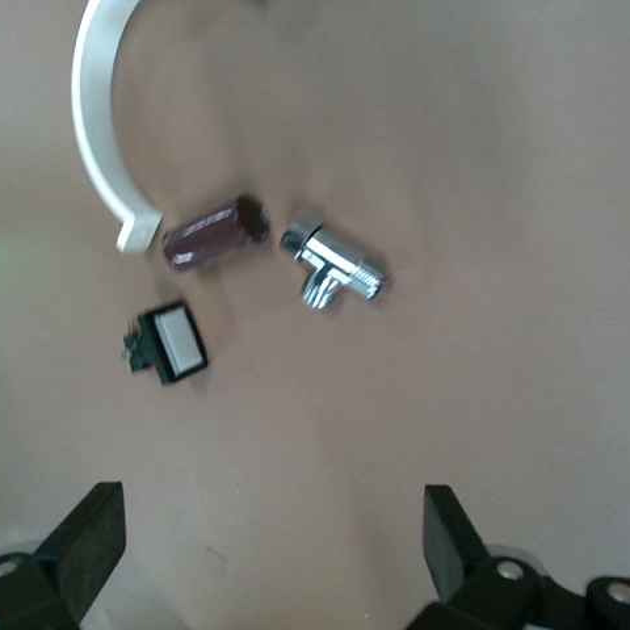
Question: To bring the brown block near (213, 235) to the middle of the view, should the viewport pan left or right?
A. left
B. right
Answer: A. left

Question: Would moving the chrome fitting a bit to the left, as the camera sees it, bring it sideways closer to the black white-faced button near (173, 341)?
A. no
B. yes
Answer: B. yes

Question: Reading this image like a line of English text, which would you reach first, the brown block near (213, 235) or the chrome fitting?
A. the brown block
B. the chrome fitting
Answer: A. the brown block

